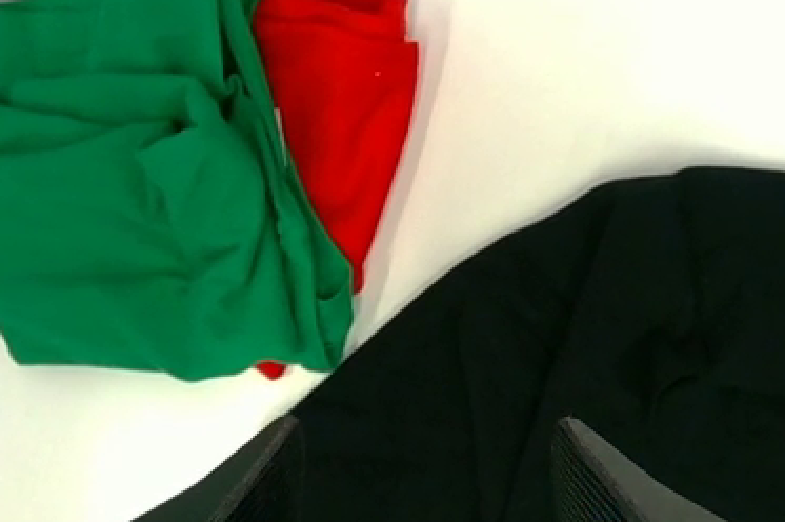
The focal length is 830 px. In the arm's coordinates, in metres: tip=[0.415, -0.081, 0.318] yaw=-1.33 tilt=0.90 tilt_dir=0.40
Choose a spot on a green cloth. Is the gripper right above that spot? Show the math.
Green cloth: pixel (139, 230)
Going straight down, the gripper lands at: (540, 378)
Offset right in the image ≈ -0.210 m
Offset up in the image ≈ 0.079 m
Image right, in the arm's axes = (cos(yaw), sin(yaw)) = (cos(-1.33), sin(-1.33)) = (0.238, -0.971)
Image up, in the arm's axes = (-sin(yaw), cos(yaw)) = (0.971, 0.238)
Move = offset right × image right + offset up × image up = -0.210 × (0.238, -0.971) + 0.079 × (0.971, 0.238) = (0.027, 0.223) m
Goal = tip + move = (0.415, -0.081) + (0.027, 0.223) = (0.442, 0.142) m
Distance to move = √(0.027² + 0.223²) = 0.225 m
Lined up (within 0.02 m)? 0.225 ≥ 0.02, so no
